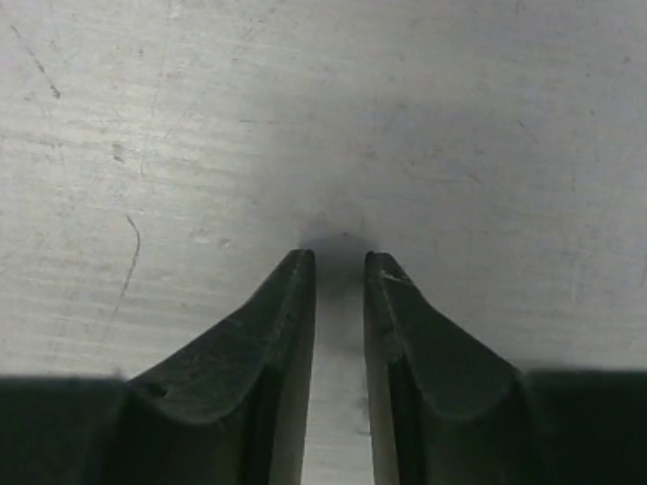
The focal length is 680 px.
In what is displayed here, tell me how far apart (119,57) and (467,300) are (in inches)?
3.57

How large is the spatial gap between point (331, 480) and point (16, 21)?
130mm

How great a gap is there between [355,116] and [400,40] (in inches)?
0.69

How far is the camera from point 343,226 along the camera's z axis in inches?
5.79

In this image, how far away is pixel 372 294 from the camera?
12.2 cm

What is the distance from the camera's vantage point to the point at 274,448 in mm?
76

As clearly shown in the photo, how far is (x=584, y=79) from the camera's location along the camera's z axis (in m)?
0.131

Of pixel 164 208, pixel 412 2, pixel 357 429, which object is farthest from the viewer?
pixel 357 429

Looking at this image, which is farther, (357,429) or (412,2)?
(357,429)

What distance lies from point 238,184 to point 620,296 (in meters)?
0.089

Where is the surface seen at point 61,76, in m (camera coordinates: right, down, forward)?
(-0.053, -0.033, 0.135)

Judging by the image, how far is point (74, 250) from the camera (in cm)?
15.2

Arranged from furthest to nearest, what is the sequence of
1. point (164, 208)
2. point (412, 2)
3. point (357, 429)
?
point (357, 429) > point (164, 208) > point (412, 2)

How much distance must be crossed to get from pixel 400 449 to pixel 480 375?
19 millimetres

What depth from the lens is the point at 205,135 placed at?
0.139 meters

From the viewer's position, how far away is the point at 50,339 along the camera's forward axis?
162 mm

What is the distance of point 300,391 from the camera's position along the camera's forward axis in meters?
0.114

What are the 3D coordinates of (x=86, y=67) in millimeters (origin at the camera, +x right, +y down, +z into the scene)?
(-47, -35, 134)

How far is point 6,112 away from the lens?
0.455 feet

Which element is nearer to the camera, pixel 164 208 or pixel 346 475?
pixel 164 208

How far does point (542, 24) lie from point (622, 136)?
0.029 meters

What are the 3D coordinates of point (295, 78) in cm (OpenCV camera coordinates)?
(-0.6, -3.3, 13.3)
